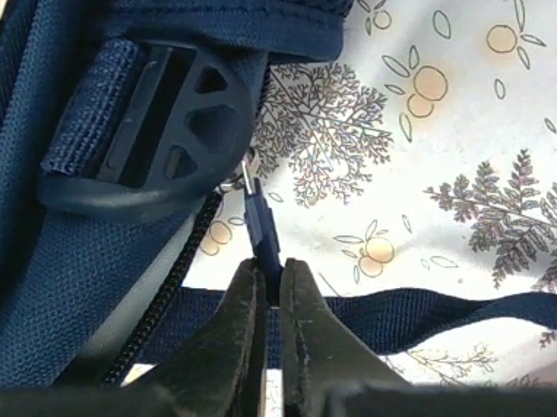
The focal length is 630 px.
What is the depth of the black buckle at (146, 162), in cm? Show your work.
Actual size ≈ 3.6 cm
Edge pixels: (103, 220), (223, 61)
Size in pixels = √((223 − 103)² + (220 − 61)²) = 199 px
Depth = focal length × actual size / size in pixels = 630 × 3.6 / 199 = 11.4 cm
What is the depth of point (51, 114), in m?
0.113
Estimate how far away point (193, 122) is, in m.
0.117
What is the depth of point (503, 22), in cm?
18.2
